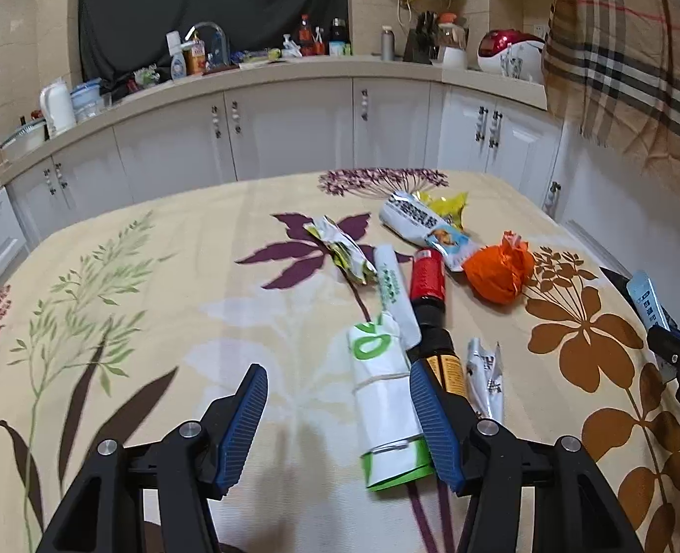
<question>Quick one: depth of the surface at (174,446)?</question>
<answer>6.2 centimetres.</answer>
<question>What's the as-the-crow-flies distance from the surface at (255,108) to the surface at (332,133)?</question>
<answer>29.1 centimetres.</answer>
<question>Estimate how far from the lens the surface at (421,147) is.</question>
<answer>109.2 centimetres.</answer>
